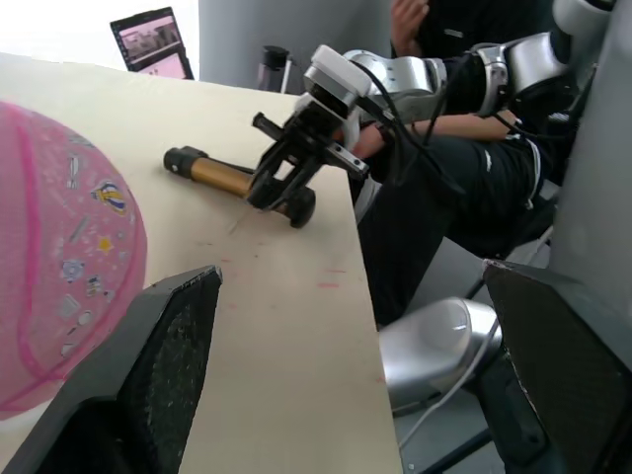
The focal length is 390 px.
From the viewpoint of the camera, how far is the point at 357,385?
0.272m

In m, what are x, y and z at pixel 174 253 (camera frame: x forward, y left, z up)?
(0.353, 0.132, -0.014)

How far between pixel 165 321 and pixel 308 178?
0.302 metres

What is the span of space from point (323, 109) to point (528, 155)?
75.3cm

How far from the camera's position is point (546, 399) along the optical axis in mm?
77

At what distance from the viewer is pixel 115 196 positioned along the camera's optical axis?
21.5 cm

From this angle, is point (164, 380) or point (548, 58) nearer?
point (164, 380)

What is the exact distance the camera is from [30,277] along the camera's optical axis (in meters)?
0.169

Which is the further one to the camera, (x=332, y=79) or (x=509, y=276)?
(x=332, y=79)

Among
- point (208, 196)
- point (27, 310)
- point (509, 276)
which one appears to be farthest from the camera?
point (208, 196)

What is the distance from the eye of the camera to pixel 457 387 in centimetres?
41.7

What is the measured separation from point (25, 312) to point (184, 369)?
0.141 metres

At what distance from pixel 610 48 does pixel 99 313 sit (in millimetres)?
337

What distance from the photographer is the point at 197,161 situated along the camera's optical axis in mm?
431

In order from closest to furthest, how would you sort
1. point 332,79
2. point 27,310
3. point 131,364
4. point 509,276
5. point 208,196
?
point 131,364 → point 509,276 → point 27,310 → point 332,79 → point 208,196

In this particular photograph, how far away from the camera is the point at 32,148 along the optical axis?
178 mm

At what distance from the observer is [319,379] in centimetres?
27.1

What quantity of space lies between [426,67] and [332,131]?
0.131 metres

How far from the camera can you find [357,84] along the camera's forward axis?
0.323 metres

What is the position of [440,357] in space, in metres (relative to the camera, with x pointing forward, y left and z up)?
(0.426, -0.133, -0.132)

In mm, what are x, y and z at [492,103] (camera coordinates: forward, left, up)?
(406, -182, 141)

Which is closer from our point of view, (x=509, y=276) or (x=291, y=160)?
(x=509, y=276)

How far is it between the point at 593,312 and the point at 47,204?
0.205 m
